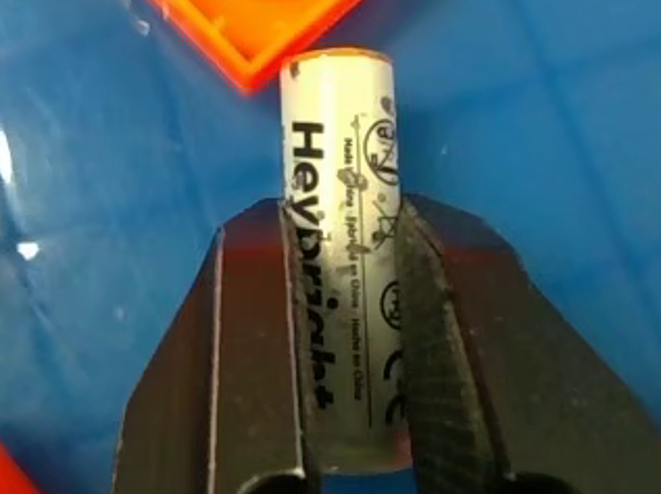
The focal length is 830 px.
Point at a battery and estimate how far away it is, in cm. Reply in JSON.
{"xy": [345, 215], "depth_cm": 9.5}
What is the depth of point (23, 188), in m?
0.11
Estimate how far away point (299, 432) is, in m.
0.06
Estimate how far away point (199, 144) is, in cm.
11.4
